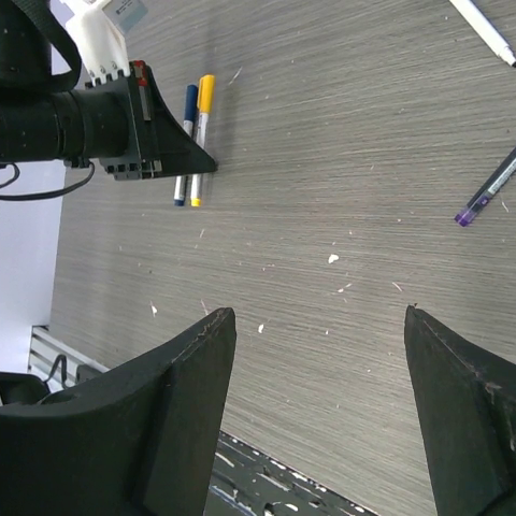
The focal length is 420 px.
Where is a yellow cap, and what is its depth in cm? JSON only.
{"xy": [206, 83], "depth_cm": 45.7}
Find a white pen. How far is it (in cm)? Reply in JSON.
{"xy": [507, 56], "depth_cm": 27.5}
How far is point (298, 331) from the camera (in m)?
0.378
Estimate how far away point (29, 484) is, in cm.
5.2
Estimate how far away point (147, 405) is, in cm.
7.8
